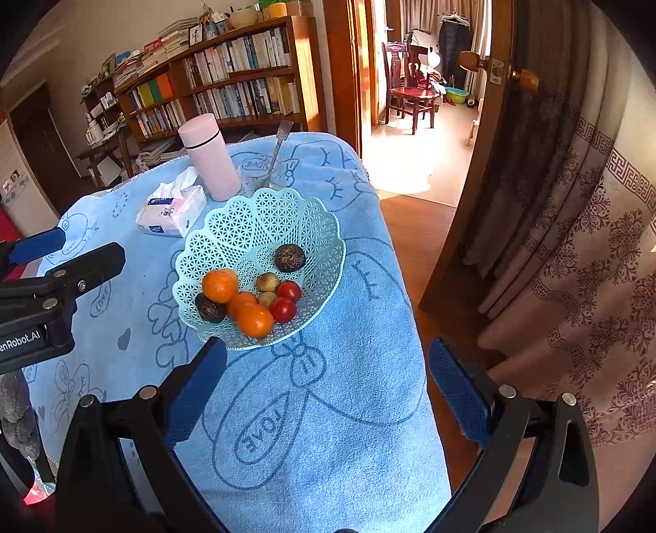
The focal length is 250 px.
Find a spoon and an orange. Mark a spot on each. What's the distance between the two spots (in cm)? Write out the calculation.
Spoon: pixel (285, 126), depth ≈ 34.6 cm
Orange: pixel (253, 317), depth ≈ 24.2 cm
Gap across the image ≈ 27.0 cm
Depth gap = 34.6 − 24.2 = 10.4 cm
Distance = √(gap across the image² + depth gap²) = √(27.0² + 10.4²) = 28.9 cm
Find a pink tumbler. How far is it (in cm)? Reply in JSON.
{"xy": [201, 135], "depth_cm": 31.4}
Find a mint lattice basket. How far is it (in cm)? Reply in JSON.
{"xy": [240, 238], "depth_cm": 34.6}
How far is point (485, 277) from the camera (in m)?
1.018
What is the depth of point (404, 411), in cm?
19.4
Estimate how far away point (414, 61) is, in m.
1.915
